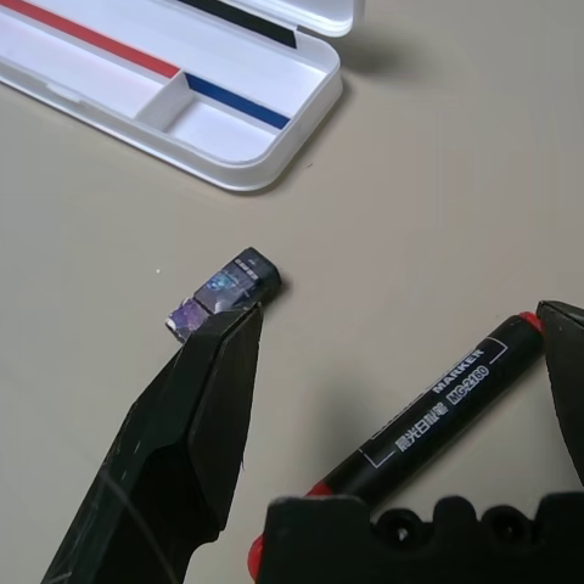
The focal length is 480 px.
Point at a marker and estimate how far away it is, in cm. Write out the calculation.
Pixel: (432, 414)
Endpoints: (416, 400), (451, 441)
Size in pixels = √((451 − 416)² + (441 − 400)²) = 54 px
Actual size ≈ 1.7 cm
Distance from the camera = focal length × actual size / size in pixels = 480 × 1.7 / 54 = 15.1 cm
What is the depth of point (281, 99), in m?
0.229
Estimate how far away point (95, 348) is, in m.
0.179
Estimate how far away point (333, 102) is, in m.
0.234
